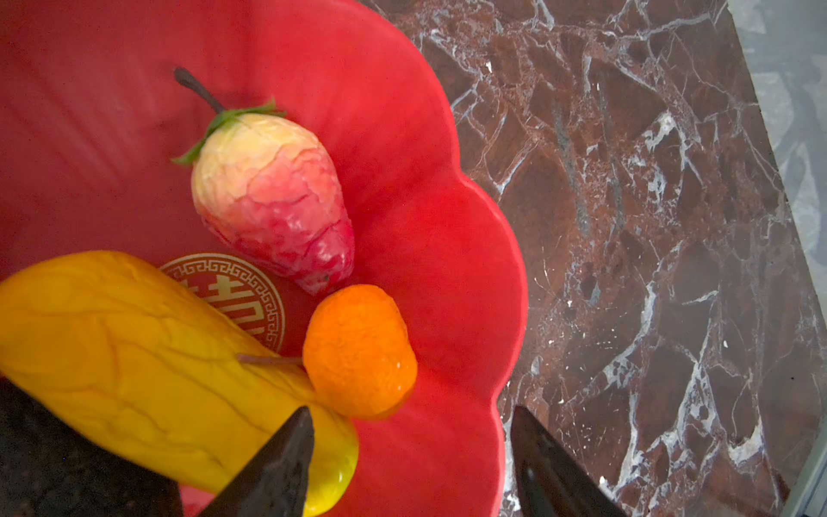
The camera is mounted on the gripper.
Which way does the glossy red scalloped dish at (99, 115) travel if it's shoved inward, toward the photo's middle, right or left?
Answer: right
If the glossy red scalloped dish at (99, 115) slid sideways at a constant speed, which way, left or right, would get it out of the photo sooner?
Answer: left
